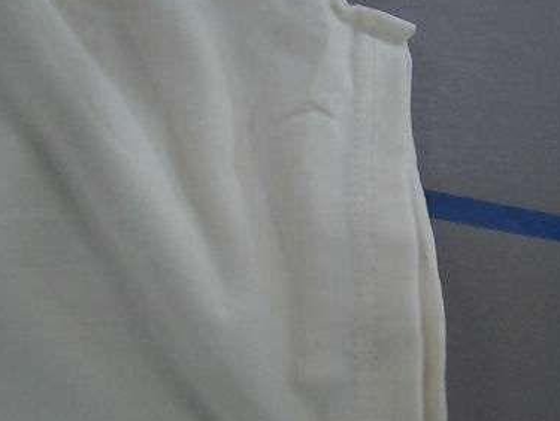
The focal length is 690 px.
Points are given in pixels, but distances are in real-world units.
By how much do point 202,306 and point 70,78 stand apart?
78 millimetres

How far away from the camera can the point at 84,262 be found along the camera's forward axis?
20.1 cm

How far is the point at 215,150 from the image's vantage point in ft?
0.712

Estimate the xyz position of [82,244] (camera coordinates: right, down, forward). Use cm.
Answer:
(-5.5, 0.9, 20.2)

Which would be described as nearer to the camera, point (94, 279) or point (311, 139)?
point (94, 279)

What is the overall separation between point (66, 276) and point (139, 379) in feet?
0.115

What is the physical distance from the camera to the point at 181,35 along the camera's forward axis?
0.226 metres

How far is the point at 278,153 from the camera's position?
22.1cm

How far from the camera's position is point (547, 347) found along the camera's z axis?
0.222 metres

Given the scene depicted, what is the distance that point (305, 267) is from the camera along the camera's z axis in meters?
0.208

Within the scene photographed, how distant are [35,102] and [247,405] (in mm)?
107

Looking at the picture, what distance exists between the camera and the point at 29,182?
0.203m

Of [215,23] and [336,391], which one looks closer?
[336,391]

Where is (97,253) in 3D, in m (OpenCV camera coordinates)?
(-0.051, 0.012, 0.202)

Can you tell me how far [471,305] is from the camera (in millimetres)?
223

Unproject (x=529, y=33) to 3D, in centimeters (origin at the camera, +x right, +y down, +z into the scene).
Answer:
(9.8, -7.0, 26.1)

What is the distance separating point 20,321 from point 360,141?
0.369 feet

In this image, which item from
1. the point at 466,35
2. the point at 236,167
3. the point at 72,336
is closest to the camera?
the point at 72,336

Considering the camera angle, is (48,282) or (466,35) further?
(466,35)

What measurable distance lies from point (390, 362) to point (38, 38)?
0.142 m

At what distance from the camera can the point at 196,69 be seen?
8.82 inches

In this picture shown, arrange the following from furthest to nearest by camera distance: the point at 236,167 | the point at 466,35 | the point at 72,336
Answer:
the point at 466,35, the point at 236,167, the point at 72,336

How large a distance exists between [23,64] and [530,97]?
174 millimetres
